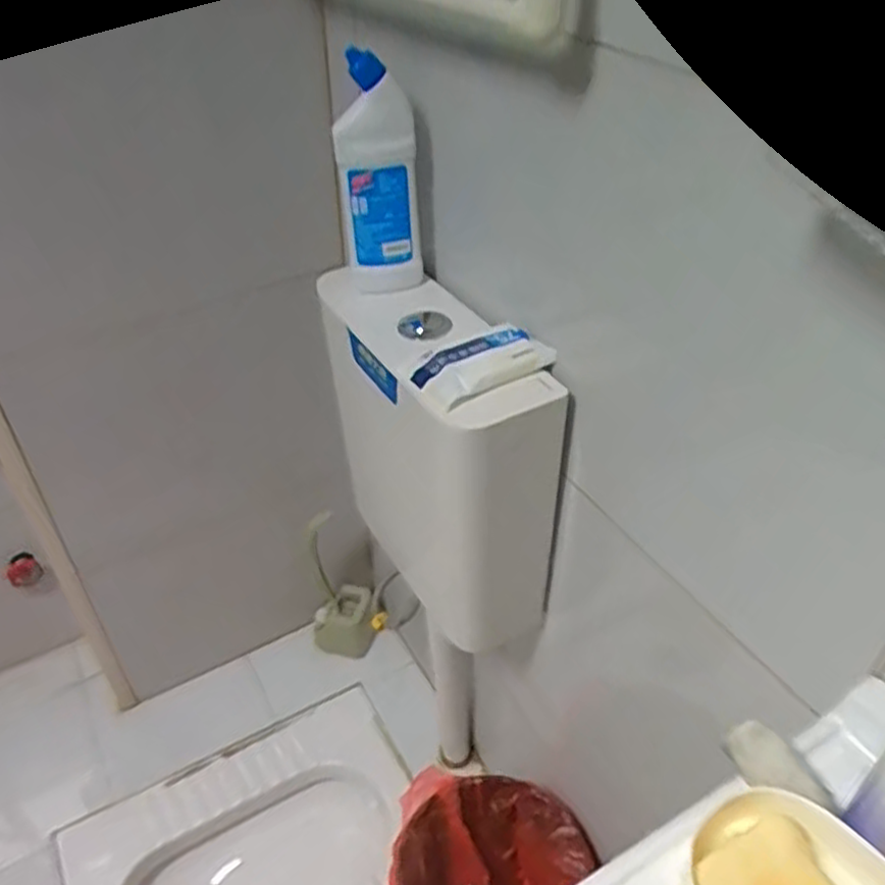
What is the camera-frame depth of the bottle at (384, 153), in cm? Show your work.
Edge pixels: (369, 50), (383, 293)
Actual size across the view ~ 26.1 cm
Size in the image = sqrt((383 - 369)**2 + (293 - 50)**2) = 243 px
Focal length ~ 770 px
Distance from the camera = focal length * actual size / size in the image = 770 * 26.1 / 243 = 82.7 cm
